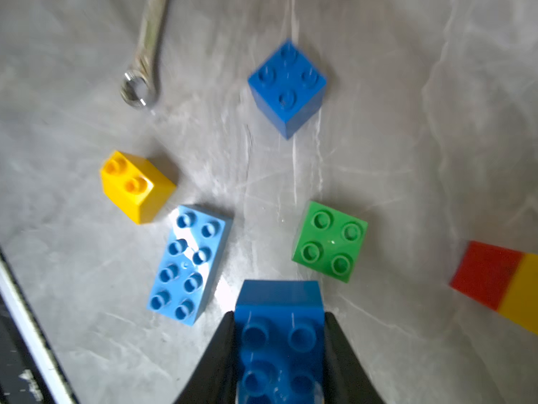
Query: Does the hand's line of travel pass the lime-green brick at column 332, row 233 at a distance of 4 cm or less?
[1] Yes [2] No
Result: 1
